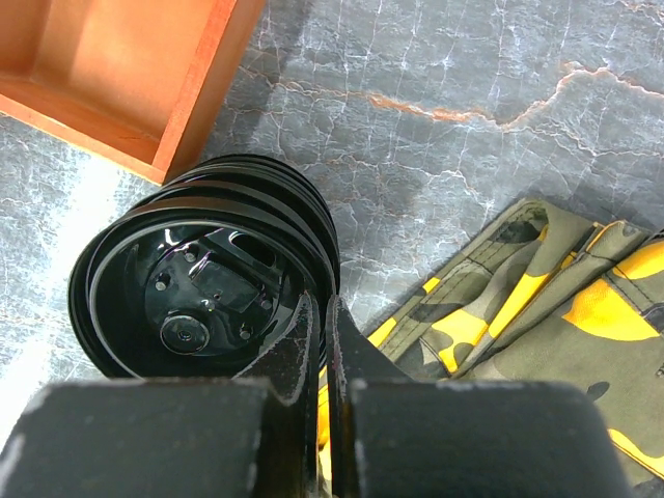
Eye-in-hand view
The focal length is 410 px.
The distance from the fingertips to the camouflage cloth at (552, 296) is 13.6 centimetres.
